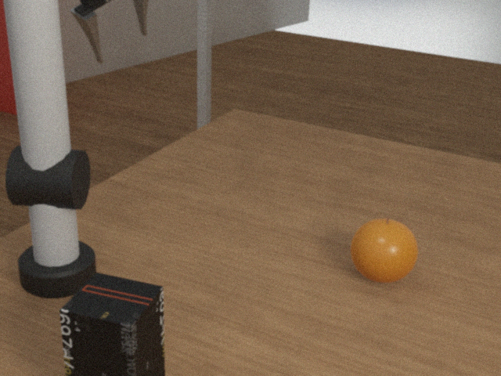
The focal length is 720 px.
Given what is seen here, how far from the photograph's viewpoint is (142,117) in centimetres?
357.6

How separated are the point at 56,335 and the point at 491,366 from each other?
0.471 metres

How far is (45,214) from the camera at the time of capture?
2.692 ft

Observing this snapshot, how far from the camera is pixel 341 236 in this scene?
1016 mm

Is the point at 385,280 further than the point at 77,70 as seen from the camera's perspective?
No

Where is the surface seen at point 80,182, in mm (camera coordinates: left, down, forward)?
(196, -7, 824)

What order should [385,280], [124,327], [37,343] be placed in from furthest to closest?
[385,280] > [37,343] > [124,327]

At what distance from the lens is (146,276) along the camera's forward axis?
90.3 centimetres

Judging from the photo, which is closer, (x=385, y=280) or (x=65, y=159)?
(x=65, y=159)

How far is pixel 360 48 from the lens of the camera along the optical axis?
503.8 centimetres

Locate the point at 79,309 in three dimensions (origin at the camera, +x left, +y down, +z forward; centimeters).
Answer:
(15.1, 10.7, 63.1)

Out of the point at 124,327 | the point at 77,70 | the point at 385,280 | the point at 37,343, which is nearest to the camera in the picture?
the point at 124,327

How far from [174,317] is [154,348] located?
15.1cm

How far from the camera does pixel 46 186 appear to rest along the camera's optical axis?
0.797 meters

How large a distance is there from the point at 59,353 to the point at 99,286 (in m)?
0.141

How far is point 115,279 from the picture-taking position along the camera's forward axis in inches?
26.65

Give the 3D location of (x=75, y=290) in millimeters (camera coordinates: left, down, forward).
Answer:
(209, 122, 854)

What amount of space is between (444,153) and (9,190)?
0.814m

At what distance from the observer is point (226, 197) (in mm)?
1118

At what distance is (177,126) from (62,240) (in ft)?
8.756

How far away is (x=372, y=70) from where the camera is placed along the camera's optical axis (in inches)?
178.25

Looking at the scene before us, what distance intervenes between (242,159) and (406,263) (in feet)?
1.507
